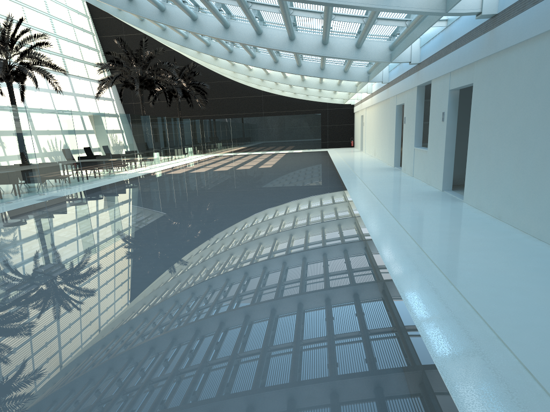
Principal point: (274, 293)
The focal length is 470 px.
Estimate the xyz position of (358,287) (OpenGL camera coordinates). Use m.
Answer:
(0.89, 0.06, -4.97)

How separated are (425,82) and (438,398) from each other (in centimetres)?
1212

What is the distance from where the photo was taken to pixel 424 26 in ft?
30.5

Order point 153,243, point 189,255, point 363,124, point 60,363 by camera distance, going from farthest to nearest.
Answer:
point 363,124 > point 153,243 > point 189,255 > point 60,363

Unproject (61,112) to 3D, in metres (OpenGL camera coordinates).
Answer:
(-7.46, 6.32, -16.36)

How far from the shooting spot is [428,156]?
12.7 metres

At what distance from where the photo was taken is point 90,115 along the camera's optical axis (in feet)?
60.6

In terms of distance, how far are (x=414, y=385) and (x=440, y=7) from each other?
7.30m

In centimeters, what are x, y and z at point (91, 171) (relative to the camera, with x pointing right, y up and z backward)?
(-724, 478, -1847)

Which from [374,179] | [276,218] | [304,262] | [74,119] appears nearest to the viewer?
[304,262]

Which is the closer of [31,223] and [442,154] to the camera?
[31,223]

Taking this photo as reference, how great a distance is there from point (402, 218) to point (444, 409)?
5.96m

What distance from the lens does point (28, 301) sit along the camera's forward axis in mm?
5058

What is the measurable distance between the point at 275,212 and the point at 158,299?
5360 millimetres

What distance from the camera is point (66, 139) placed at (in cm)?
1665

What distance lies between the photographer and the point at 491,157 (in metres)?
8.07

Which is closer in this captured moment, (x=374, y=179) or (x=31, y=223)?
(x=31, y=223)

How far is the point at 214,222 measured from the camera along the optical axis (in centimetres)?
903

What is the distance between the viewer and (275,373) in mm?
3304

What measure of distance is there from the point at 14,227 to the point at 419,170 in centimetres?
1077

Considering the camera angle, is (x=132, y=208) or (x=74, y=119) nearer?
(x=132, y=208)

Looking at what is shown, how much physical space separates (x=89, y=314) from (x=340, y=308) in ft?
8.02

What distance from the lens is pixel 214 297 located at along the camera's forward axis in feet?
16.0
